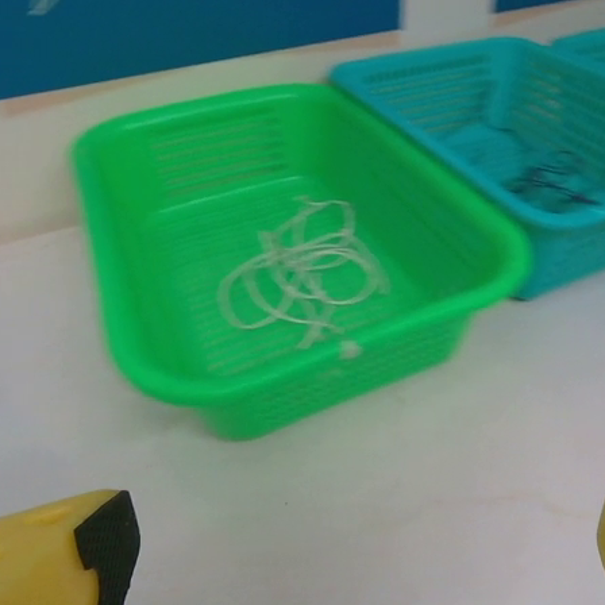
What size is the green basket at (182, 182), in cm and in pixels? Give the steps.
Real size ~ 26.0 cm
Opposite edges: (101, 294), (497, 212)
Size in pixels = sqrt((497 - 101)**2 + (294 - 212)**2) = 404 px
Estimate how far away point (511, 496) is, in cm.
32.0
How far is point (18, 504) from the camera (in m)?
0.320
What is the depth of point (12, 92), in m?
0.457
